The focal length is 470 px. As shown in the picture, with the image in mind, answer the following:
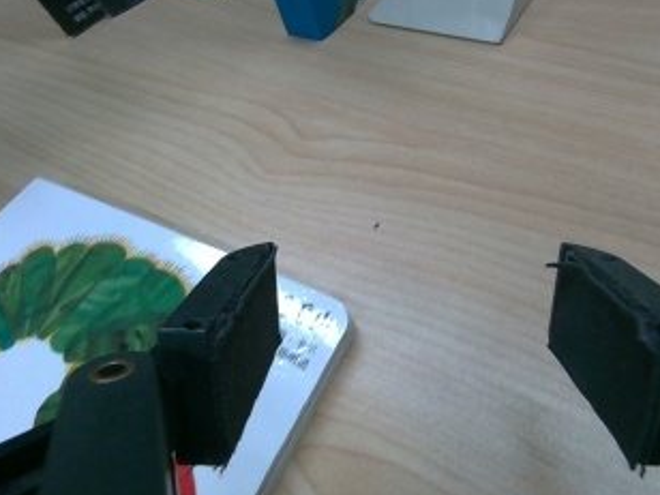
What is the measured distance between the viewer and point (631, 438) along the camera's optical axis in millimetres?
60

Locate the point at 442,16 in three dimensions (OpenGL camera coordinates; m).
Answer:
(0.063, 0.129, -0.253)

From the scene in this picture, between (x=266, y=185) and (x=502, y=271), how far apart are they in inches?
4.42

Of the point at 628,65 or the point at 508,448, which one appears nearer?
the point at 508,448

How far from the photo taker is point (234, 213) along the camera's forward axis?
0.700ft

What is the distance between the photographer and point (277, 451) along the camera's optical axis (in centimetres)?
14.0

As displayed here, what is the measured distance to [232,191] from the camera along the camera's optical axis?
0.221 m

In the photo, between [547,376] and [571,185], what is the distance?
0.078m

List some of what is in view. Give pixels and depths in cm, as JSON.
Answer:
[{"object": "book", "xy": [61, 298], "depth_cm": 19.1}]

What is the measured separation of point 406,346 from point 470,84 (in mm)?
135

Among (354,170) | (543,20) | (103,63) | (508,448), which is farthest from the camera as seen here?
(103,63)

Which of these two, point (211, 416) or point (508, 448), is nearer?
point (211, 416)

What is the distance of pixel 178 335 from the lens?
0.064 meters

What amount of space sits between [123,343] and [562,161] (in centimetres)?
18.1

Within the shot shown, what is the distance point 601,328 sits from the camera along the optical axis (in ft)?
0.219

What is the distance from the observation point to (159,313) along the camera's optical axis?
0.576ft

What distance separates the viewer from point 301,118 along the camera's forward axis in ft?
0.780

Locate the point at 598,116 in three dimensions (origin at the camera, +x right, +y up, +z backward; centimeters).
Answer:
(11.6, 5.6, -18.9)
